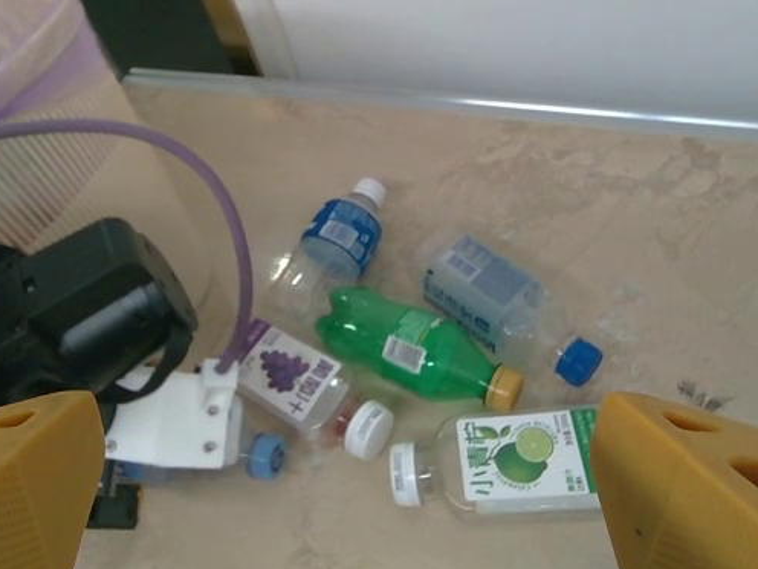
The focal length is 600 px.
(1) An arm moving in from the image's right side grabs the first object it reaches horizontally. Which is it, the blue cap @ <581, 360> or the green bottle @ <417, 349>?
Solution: the blue cap
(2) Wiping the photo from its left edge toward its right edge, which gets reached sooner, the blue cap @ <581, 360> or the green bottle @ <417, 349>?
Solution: the green bottle
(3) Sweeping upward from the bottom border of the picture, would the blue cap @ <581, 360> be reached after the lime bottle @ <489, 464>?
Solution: yes
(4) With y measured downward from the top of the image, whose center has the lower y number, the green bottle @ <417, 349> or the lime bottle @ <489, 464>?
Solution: the green bottle
